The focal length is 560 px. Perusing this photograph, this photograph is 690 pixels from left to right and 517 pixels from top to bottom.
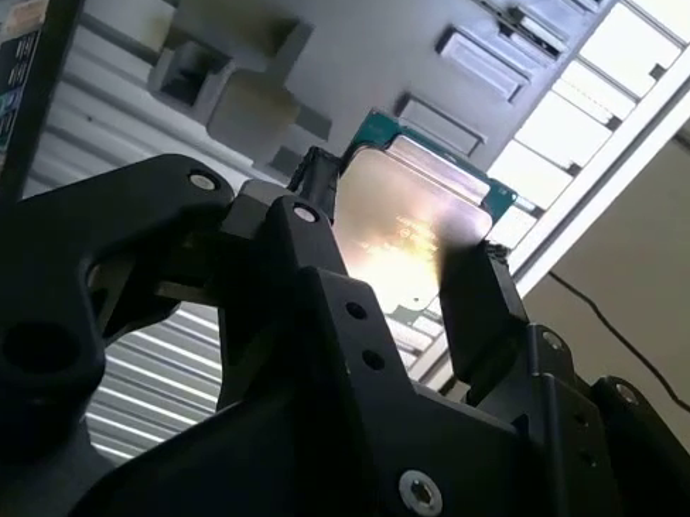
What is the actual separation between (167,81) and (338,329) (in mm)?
283

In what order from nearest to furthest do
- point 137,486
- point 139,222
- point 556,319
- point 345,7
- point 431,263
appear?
1. point 137,486
2. point 139,222
3. point 431,263
4. point 345,7
5. point 556,319

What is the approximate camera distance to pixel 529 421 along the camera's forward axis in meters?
0.09

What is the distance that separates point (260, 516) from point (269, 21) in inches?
12.47

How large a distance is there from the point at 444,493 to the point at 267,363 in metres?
0.04

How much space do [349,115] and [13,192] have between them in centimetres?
23.2

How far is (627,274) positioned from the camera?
137.6cm

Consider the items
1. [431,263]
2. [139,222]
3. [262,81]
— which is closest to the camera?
[139,222]

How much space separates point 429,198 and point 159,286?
69 mm

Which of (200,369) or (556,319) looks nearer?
(200,369)

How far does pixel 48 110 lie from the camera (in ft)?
1.18

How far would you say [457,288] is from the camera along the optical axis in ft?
0.49

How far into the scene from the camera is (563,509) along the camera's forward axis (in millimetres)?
70

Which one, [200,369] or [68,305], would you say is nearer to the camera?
[68,305]

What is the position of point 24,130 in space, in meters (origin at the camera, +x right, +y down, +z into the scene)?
(-0.200, -0.080, 0.360)

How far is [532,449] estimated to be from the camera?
0.276 feet

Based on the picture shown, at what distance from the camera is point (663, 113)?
35.2 cm

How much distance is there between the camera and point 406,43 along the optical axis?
1.083ft

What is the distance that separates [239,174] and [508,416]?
32.3cm

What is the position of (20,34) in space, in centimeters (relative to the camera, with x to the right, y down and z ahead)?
(-17.3, -12.0, 30.5)

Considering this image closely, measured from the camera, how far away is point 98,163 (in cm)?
39.1

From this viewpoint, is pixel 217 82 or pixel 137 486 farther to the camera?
pixel 217 82

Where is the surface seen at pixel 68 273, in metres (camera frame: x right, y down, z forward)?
(-0.036, 0.002, 0.075)
